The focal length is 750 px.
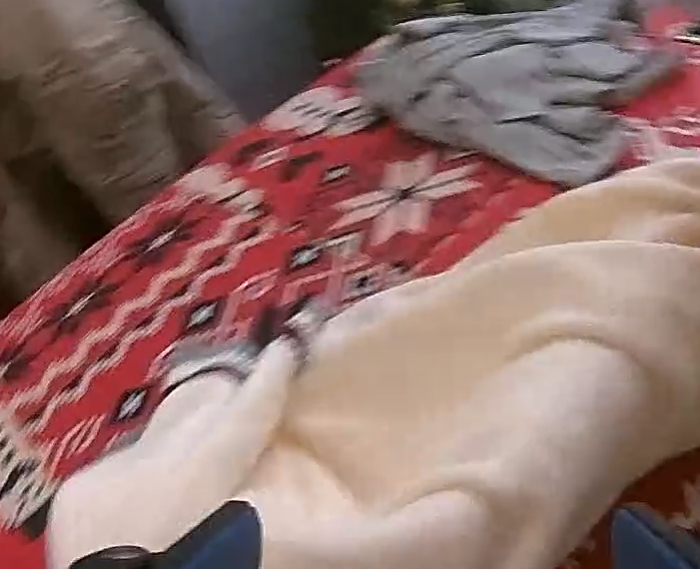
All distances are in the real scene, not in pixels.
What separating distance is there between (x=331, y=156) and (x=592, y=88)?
202mm

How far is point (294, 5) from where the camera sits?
1.727 metres

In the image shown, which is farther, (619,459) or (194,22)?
(194,22)

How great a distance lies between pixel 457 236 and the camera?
428 millimetres

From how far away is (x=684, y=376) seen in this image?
0.215m

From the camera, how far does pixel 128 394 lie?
16.91 inches

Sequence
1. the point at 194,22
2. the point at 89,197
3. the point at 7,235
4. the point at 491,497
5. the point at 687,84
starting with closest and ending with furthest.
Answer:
the point at 491,497
the point at 687,84
the point at 7,235
the point at 89,197
the point at 194,22

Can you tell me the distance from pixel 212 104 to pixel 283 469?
1070 millimetres

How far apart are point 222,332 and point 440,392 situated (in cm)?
21.7

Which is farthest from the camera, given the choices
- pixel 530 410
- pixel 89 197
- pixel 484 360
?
pixel 89 197

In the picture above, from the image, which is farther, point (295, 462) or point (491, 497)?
point (295, 462)

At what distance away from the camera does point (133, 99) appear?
41.91 inches

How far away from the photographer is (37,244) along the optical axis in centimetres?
117.6

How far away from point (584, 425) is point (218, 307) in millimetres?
305

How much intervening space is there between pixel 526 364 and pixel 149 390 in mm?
269

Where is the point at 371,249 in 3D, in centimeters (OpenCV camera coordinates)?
(1.3, -2.1, 44.8)

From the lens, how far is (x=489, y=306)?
250mm

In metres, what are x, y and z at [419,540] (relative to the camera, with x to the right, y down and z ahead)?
(0.016, 0.062, 0.172)

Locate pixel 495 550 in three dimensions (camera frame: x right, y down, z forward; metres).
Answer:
(0.037, 0.068, 0.179)

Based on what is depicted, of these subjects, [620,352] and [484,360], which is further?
[484,360]

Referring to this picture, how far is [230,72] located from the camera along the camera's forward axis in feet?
5.560

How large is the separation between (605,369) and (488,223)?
228mm

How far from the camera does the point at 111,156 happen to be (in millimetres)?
1109
